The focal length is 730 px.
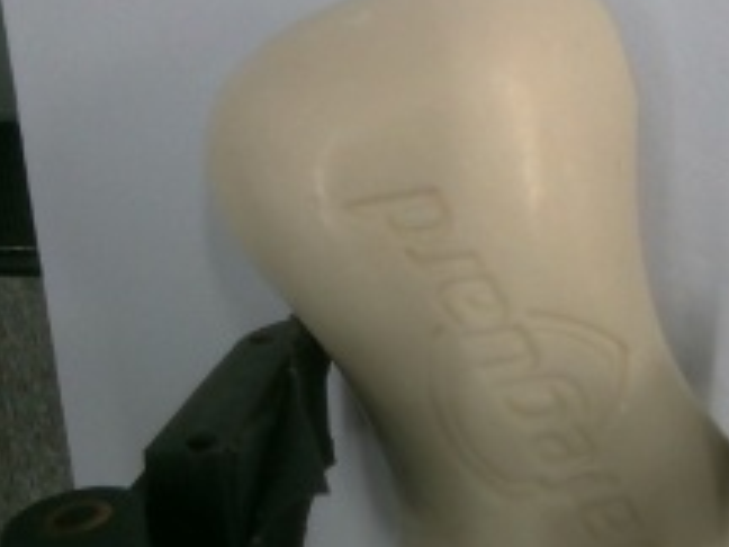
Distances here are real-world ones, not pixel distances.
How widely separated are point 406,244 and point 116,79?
0.05 metres

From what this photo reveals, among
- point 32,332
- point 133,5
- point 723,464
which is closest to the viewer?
point 723,464

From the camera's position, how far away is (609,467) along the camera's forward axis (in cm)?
9.3

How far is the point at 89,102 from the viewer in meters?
0.11

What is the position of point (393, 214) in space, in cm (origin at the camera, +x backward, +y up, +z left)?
(-8.9, 0.7, -0.4)

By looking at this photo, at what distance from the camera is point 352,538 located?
0.13 metres

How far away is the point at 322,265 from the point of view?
9.3 centimetres

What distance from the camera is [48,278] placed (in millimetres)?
120

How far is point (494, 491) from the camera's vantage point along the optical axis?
94 millimetres

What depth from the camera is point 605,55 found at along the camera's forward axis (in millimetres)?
91

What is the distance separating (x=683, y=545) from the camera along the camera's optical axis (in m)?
0.09

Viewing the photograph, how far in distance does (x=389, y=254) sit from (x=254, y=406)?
0.086ft

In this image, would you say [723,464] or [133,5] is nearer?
[723,464]

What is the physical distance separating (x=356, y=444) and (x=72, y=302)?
49 mm

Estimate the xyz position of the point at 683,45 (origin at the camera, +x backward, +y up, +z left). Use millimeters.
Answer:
(-102, 33, -46)

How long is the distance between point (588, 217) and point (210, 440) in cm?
5.2

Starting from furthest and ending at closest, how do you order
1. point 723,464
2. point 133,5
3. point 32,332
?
1. point 32,332
2. point 133,5
3. point 723,464

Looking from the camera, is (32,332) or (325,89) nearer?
(325,89)

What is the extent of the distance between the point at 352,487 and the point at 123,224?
0.183 feet

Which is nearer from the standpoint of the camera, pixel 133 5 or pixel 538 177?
pixel 538 177

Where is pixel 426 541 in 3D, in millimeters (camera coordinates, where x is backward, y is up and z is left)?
(-101, -38, -9)

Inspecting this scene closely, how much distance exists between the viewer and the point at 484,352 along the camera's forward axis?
91 mm
